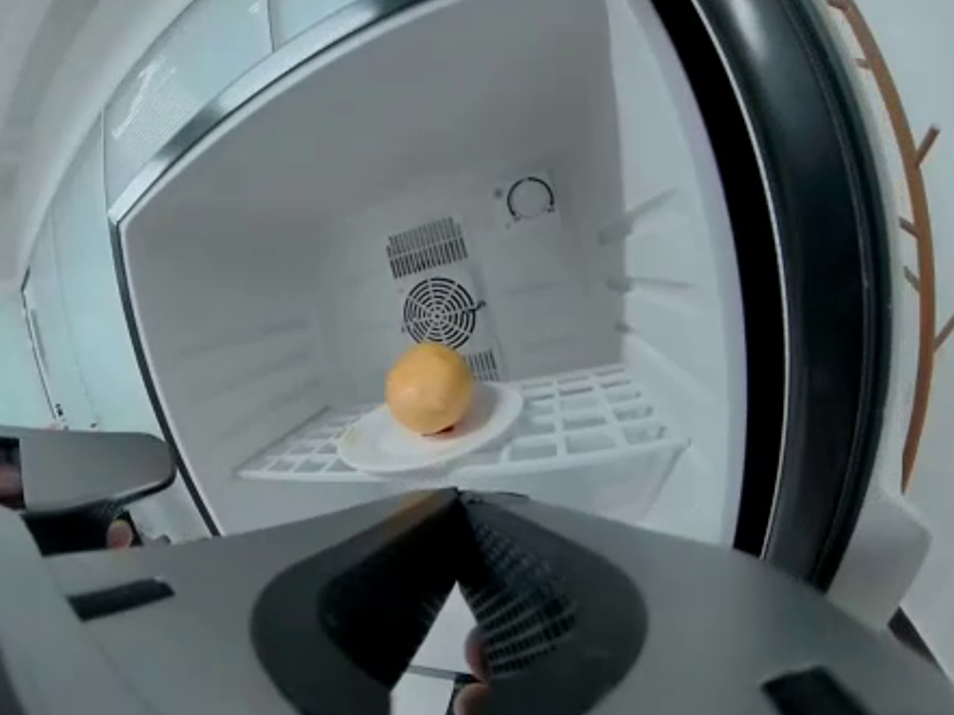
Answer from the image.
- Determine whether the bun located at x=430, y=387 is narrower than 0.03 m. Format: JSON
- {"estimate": false}
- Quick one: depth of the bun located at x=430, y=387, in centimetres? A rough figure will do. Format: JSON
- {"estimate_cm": 22}
